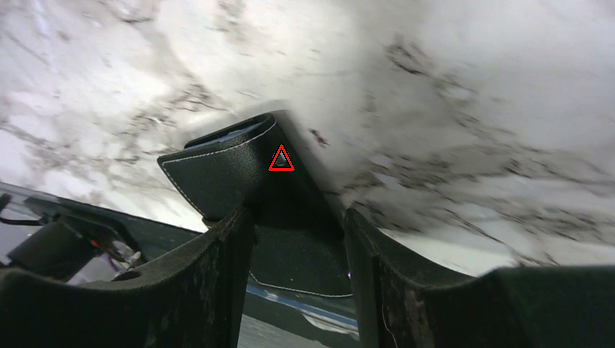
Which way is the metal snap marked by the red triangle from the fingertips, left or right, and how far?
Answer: left 0.006 m
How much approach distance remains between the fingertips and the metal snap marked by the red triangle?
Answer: 0.007 m
